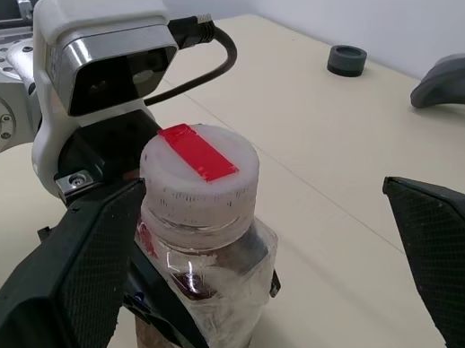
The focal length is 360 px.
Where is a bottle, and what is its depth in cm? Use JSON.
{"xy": [201, 234], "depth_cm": 11.9}
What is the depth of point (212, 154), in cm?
12.8
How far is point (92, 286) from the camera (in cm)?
6.7
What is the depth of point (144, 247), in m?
0.131
